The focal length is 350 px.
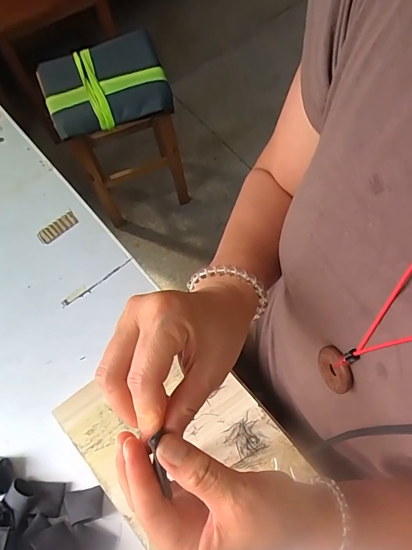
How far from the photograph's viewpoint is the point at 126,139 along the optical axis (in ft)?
4.803

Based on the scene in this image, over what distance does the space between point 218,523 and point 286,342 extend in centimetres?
22.0

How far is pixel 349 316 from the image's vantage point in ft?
0.739

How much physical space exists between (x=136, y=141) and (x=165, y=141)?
282 mm

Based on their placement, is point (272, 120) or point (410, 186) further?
point (272, 120)

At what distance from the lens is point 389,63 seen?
208 millimetres

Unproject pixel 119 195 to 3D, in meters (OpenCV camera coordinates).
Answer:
(-0.312, -0.263, 1.461)

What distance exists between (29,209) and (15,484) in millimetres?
363

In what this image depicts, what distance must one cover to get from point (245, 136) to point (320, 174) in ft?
4.307

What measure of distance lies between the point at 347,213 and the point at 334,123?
5.7cm

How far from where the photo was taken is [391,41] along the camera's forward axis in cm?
20.7

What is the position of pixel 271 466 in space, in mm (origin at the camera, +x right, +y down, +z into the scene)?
(71, 207, 336)

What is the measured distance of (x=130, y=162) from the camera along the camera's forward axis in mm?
1568

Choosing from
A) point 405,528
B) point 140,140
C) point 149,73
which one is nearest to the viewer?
point 405,528

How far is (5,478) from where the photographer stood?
1.179ft

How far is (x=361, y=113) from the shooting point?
0.726 feet

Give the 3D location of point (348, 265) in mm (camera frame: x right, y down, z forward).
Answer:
(91, -3, 224)

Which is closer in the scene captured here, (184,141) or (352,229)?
(352,229)

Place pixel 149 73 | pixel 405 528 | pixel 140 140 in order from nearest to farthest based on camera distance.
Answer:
1. pixel 405 528
2. pixel 149 73
3. pixel 140 140

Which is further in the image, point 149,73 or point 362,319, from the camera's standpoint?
point 149,73

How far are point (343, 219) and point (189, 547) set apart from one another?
21.5 cm

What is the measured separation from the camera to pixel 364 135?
0.218m

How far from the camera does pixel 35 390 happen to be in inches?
17.22
